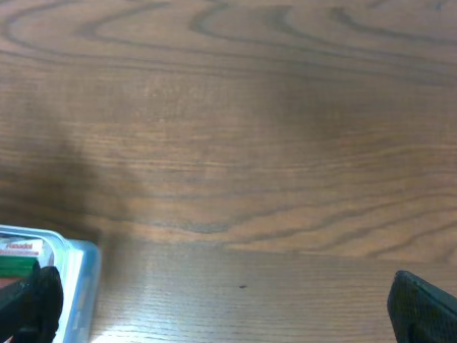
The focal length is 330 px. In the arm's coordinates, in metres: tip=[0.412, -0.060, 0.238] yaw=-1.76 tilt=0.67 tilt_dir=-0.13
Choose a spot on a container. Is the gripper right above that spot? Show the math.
Container: at (77, 258)
Where the gripper would land: (238, 268)
Error right in the picture ≈ -0.151 m
Error up in the picture ≈ 0.009 m
Picture right, in the arm's axes = (cos(yaw), sin(yaw)) = (cos(-1.76), sin(-1.76)) = (-0.188, -0.982)
Picture up, in the arm's axes = (-sin(yaw), cos(yaw)) = (0.982, -0.188)
Move = error right · picture right + error up · picture up = -0.151 · (-0.188, -0.982) + 0.009 · (0.982, -0.188) = (0.037, 0.147) m
New position = tip + move = (0.412, -0.060) + (0.037, 0.147) = (0.449, 0.087) m
Distance to move = √(0.037² + 0.147²) = 0.152 m
Lined up (within 0.02 m)? 0.152 ≥ 0.02, so no
